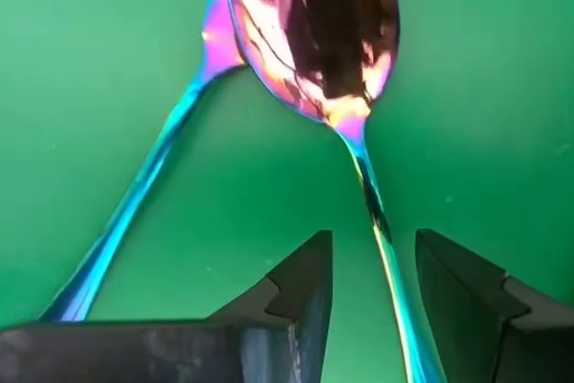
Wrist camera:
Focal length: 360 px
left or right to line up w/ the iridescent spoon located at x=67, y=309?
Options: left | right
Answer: left
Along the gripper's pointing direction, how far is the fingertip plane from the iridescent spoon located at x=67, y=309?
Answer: 1.2 cm
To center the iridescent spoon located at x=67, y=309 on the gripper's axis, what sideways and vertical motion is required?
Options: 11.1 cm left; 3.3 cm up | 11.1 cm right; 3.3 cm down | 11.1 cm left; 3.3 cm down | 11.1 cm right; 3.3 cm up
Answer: 11.1 cm left; 3.3 cm down
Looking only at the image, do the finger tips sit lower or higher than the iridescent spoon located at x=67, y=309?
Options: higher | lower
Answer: higher
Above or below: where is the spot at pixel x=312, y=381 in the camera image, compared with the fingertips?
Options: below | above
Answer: below
